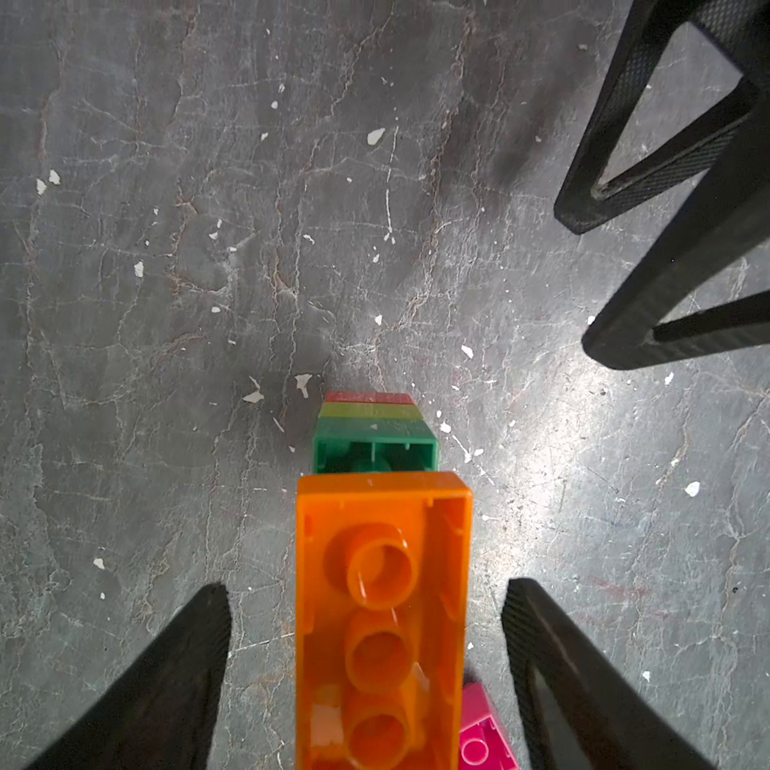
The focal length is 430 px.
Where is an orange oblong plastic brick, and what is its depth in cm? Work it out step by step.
Location: (384, 527)
Edges: (297, 620), (464, 621)
Size in pixels = sqrt((464 - 297)**2 + (621 - 620)**2) = 167 px
Physical size ~ 3.2 cm
Distance = focal length * physical size / size in pixels = 430 * 3.2 / 167 = 8.2 cm
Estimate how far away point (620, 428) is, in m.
0.215
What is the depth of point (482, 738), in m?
0.208
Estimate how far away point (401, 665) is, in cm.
8.3
